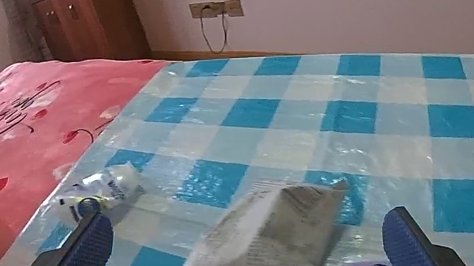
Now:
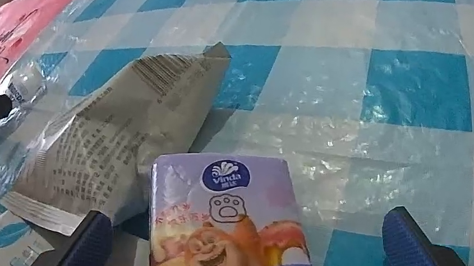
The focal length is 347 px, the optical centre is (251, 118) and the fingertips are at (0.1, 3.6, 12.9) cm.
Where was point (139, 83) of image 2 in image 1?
[289, 208]
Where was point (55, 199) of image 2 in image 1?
out of view
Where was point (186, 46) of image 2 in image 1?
[290, 169]
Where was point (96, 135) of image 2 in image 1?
[273, 249]
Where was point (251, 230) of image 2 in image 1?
out of view
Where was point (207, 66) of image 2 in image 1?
[335, 196]
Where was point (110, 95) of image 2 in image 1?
[275, 218]
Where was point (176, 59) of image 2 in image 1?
[313, 190]
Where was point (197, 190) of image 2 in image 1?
out of view
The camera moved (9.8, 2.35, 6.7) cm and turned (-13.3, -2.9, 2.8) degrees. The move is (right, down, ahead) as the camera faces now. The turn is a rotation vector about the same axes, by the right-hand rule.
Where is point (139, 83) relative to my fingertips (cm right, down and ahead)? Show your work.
Match in image 1: (289, 208)
Lens distortion: small
With the camera's turn undone = (289, 208) rotated by (13.3, 2.9, -2.8) degrees = (308, 124)
Shift in x = 308 − 139 = 169 px
Pixels from centre = 308 − 251 = 57 px
Depth = (focal length × move right − pixels from centre × move ahead) / shift = (347 × 9.8 − 57 × 6.7) / 169 = (3400.6 − 381.9) / 169 = 3018.7 / 169 = 17.9 cm
Right of the camera ≈ -6.0 cm
Down from the camera ≈ -1.9 cm
Offset = (right, down, depth) − fingertips = (-6.0, -1.9, 17.9) − (0.1, 3.6, 12.9) = (-6.1, -5.5, 5.0) cm
Would closing now pinch that exact spot? no
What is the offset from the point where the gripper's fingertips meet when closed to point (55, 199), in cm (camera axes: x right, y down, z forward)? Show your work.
Match in image 1: out of view, so can't triangulate
Depth ≈ 13.4 cm
Right of the camera ≈ -8.8 cm
Down from the camera ≈ 3.6 cm
Offset = (right, down, depth) − fingertips = (-8.8, 3.6, 13.4) − (0.1, 3.6, 12.9) = (-8.9, 0.0, 0.5) cm
Would closing now pinch that exact spot? no
